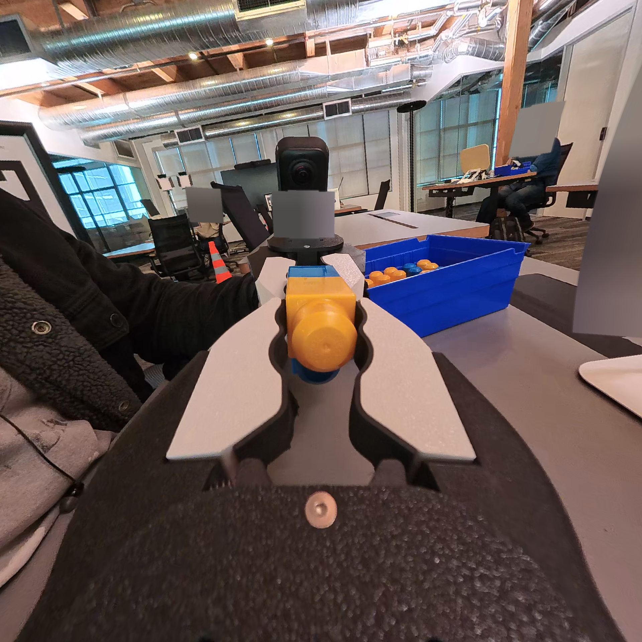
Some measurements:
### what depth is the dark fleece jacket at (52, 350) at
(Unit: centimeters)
25.5 cm

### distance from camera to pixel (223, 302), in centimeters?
34.1 cm

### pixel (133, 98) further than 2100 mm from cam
yes

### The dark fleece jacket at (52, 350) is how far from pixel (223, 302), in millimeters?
165 mm

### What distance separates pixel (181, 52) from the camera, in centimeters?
298.0 cm

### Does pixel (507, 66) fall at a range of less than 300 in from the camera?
yes

